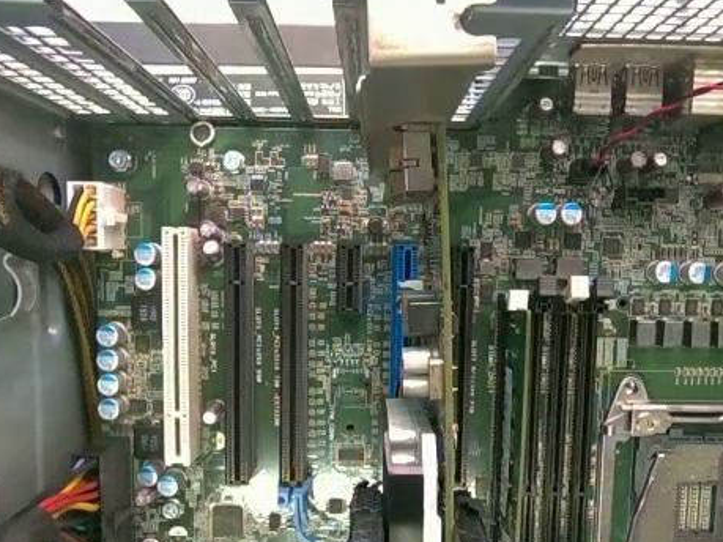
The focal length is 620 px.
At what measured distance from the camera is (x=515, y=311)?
0.216m

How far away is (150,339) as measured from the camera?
0.233 metres

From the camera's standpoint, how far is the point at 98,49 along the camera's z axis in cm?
15.6

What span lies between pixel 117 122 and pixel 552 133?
0.523 feet

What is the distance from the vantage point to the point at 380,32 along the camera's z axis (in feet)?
0.406

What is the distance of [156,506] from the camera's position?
9.22 inches

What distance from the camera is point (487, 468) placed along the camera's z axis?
231 mm

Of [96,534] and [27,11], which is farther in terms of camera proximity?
[96,534]

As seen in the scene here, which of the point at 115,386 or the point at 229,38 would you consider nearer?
the point at 229,38

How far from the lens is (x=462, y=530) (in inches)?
4.93

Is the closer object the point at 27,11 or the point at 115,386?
the point at 27,11

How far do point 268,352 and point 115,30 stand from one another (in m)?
0.124

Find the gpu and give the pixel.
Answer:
[415, 468]

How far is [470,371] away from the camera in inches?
9.05

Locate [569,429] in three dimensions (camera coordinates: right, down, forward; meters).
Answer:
(0.080, 0.061, 0.231)

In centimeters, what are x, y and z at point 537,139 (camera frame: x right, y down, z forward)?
(6.5, -4.8, 23.1)

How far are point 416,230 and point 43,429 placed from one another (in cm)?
14.8

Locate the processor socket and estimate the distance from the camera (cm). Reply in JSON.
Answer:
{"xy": [698, 487], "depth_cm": 23.1}

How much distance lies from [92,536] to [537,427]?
0.546 feet
